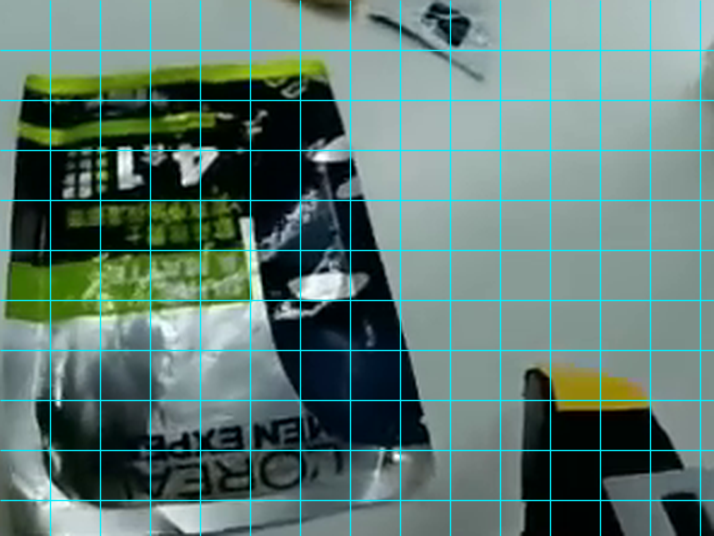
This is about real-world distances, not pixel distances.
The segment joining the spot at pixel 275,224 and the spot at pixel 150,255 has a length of 4.0 cm.
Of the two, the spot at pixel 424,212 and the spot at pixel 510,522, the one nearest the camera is the spot at pixel 510,522.
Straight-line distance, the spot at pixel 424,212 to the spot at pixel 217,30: 11.2 cm.
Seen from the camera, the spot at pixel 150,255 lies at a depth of 14.4 cm.
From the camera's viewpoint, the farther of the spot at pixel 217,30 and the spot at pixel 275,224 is the spot at pixel 217,30.
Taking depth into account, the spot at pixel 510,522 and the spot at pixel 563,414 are 8.0 cm apart.
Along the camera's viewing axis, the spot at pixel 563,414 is 8.9 cm out.
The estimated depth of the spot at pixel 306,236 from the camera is 16.1 cm.
